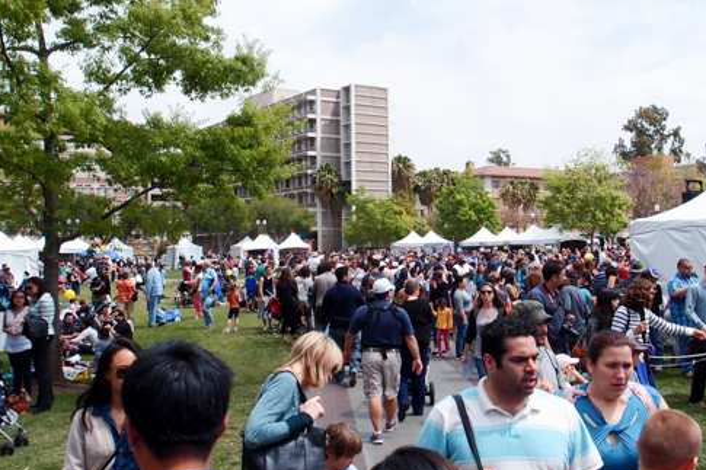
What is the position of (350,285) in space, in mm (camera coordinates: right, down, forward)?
(-35, 805, 9806)

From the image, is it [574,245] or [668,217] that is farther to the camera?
[574,245]

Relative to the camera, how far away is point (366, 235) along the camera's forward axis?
75.0m

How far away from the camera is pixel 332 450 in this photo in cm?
358

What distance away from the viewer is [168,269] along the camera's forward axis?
57.6 metres

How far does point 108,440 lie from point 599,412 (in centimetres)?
230

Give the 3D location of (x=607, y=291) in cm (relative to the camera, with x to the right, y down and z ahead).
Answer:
(253, 56, 599)

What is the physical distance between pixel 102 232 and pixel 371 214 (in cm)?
6421

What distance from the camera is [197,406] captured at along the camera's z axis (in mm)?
1638

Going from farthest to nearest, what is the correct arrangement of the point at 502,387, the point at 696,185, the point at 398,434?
the point at 696,185, the point at 398,434, the point at 502,387

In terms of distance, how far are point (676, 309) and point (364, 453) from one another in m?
5.16

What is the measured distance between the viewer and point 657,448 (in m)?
2.32

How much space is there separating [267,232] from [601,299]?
7562 centimetres

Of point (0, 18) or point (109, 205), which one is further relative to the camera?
point (109, 205)

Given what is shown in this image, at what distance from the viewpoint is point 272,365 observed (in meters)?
11.7

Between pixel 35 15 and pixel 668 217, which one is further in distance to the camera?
pixel 668 217

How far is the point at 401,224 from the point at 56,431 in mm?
65981

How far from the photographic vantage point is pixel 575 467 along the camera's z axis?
2.50m

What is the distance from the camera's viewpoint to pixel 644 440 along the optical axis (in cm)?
239

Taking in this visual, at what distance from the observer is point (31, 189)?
9545 millimetres

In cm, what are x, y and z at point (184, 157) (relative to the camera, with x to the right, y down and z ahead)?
(-258, -119, 959)

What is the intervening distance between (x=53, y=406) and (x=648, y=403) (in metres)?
8.75

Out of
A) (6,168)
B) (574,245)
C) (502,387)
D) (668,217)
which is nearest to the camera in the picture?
(502,387)
